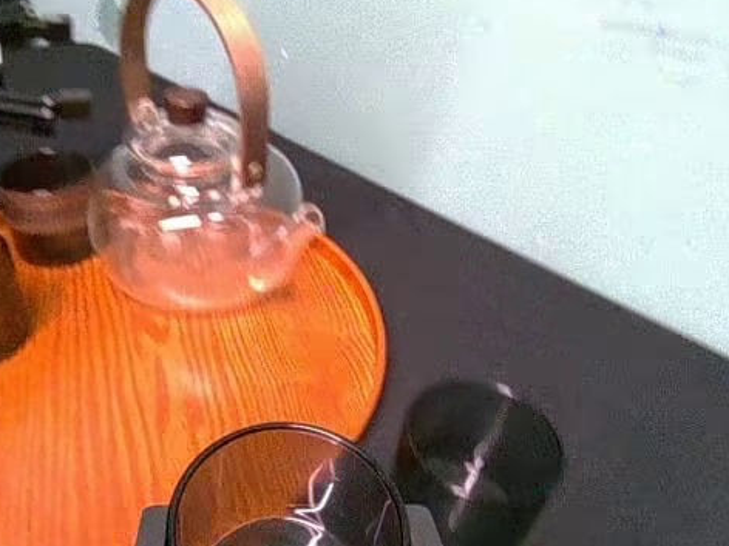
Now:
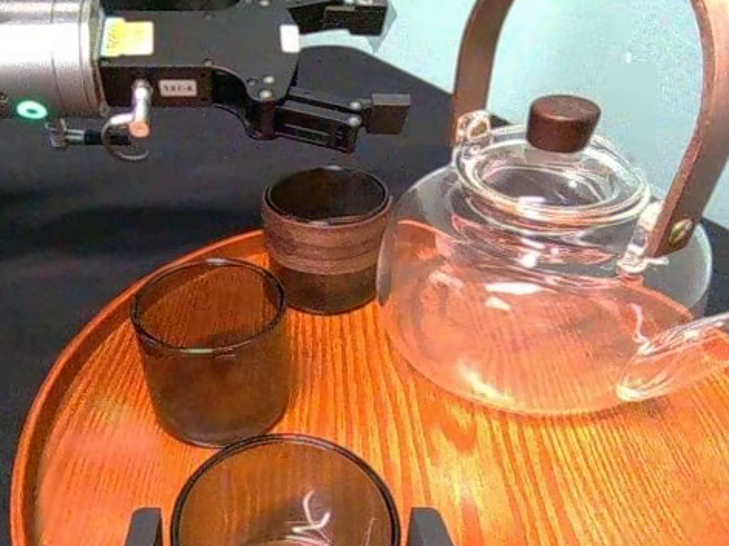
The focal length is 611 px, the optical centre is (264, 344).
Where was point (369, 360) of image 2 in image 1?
[95, 294]
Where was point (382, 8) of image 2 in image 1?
[65, 25]
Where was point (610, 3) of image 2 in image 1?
[264, 11]
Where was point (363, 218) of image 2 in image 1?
[77, 186]
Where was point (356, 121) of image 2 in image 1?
[49, 113]
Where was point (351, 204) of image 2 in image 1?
[67, 176]
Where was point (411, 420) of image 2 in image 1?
[124, 329]
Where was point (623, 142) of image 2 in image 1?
[292, 116]
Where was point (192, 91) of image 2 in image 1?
out of view
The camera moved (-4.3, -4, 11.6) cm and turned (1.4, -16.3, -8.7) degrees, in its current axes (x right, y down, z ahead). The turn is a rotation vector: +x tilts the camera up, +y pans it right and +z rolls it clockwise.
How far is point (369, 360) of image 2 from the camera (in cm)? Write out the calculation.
In image 1: (95, 294)
Lens distortion: small
Corrected for the turn = (95, 294) rotated by (-1.4, 16.3, 8.7) degrees = (280, 299)
Disparity in x = 280 - 369 = -89 px
Pixels from centre = 280 - 264 = 16 px
Depth = (focal length * move right - pixels from centre * move ahead) / disparity = (611 * (-4.3) - 16 * 11.6) / (-89) = (-2627.3 - 185.6) / (-89) = -2812.9 / (-89) = 31.6 cm
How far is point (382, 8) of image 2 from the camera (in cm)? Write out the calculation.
In image 1: (65, 25)
Lens distortion: small
Corrected for the turn = (65, 25) rotated by (-1.4, 16.3, 8.7) degrees = (292, 43)
Disparity in x = 292 - 382 = -90 px
Pixels from centre = 292 - 264 = 28 px
Depth = (focal length * move right - pixels from centre * move ahead) / disparity = (611 * (-4.3) - 28 * 11.6) / (-90) = (-2627.3 - 324.8) / (-90) = -2952.1 / (-90) = 32.8 cm
